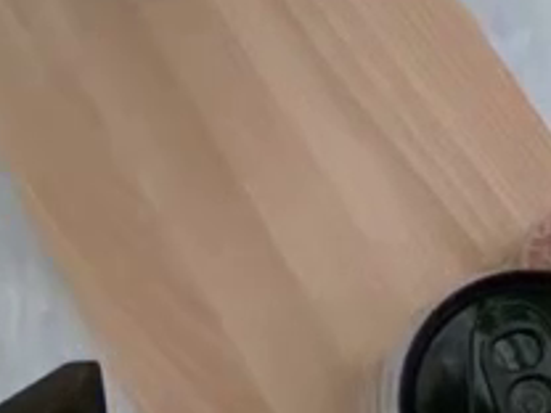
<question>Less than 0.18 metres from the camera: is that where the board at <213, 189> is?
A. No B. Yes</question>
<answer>A</answer>
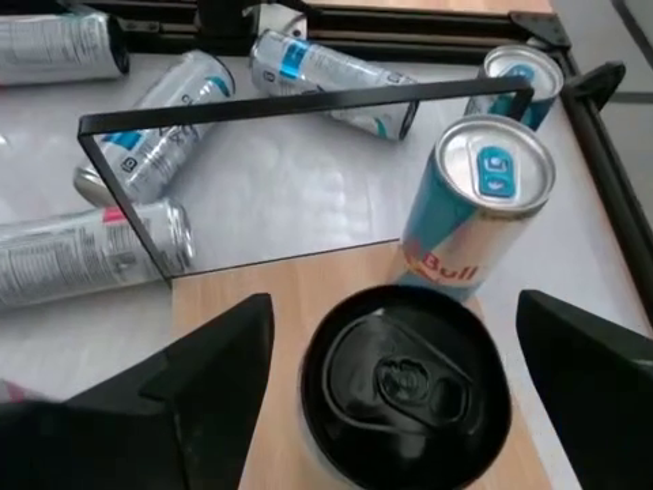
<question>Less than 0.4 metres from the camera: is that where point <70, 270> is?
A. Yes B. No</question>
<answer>A</answer>
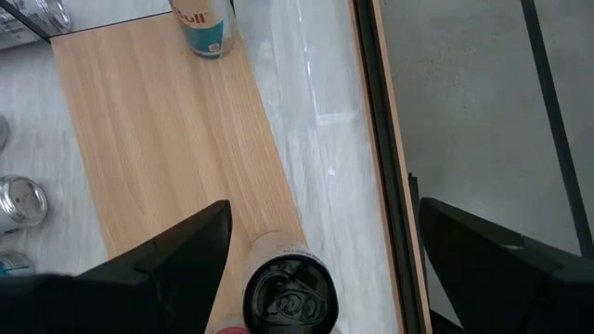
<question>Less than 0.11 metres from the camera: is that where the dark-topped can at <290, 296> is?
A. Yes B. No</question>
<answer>B</answer>
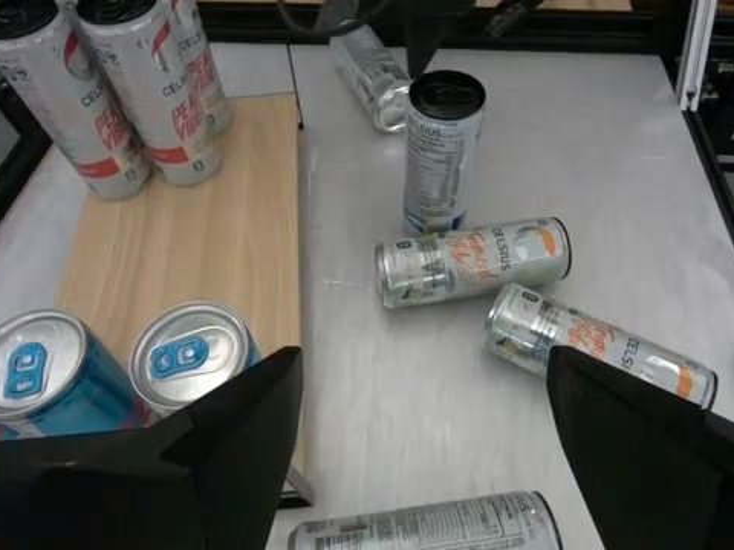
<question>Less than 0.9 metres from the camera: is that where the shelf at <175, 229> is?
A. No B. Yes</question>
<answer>B</answer>
